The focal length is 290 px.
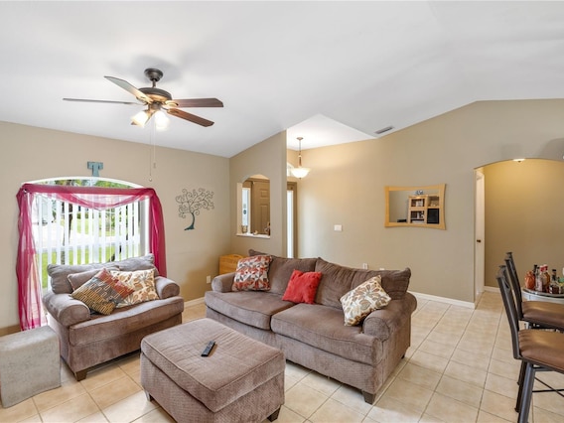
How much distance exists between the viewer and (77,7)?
1725mm

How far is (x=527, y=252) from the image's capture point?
15.5ft

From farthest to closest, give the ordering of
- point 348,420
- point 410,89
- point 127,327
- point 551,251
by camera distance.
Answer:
point 551,251 > point 410,89 > point 127,327 > point 348,420

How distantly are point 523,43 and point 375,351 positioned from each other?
2926 millimetres

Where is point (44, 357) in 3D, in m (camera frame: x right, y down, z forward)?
(-1.95, 1.20, 2.39)

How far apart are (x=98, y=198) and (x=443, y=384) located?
4.17 m

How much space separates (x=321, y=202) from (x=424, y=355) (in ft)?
11.5

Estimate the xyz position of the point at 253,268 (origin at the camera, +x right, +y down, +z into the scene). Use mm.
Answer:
(-353, 719, 3619)

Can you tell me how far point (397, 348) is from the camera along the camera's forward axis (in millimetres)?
2538

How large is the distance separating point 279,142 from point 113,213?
2.48 metres

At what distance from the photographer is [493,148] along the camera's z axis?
4057 millimetres

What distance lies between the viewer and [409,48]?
8.80ft

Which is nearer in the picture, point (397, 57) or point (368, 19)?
point (368, 19)

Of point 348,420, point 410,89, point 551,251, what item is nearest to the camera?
point 348,420

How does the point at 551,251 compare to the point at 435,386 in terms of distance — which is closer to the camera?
the point at 435,386

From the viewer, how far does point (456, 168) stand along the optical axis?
14.3 ft

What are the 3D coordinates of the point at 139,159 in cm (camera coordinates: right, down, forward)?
(-193, -71, 392)

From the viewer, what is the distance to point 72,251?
3546 mm

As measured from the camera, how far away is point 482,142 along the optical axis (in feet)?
13.6

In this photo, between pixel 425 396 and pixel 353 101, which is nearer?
pixel 425 396

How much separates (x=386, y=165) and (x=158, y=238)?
392 centimetres

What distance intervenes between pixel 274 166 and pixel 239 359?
9.51ft

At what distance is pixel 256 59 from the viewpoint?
248cm
